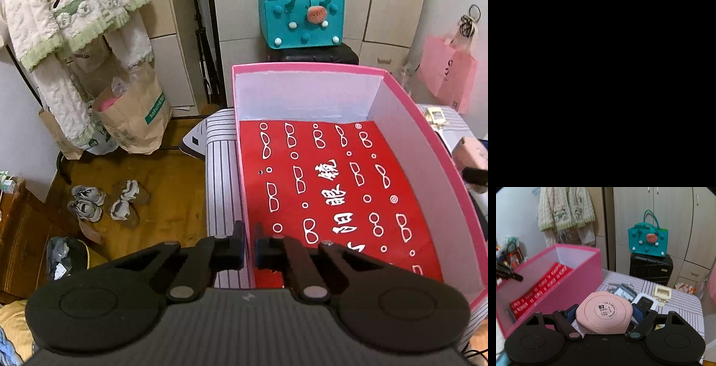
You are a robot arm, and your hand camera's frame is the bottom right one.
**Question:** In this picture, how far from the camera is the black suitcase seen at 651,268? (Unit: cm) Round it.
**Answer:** 72 cm

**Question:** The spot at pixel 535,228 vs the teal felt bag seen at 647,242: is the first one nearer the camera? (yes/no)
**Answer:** No

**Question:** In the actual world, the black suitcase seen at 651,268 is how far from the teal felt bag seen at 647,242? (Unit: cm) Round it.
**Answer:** 20 cm

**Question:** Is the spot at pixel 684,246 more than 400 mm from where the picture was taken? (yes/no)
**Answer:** Yes

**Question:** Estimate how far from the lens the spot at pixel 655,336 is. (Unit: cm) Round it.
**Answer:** 5 cm

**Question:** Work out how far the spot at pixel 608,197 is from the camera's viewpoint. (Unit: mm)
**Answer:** 677 mm

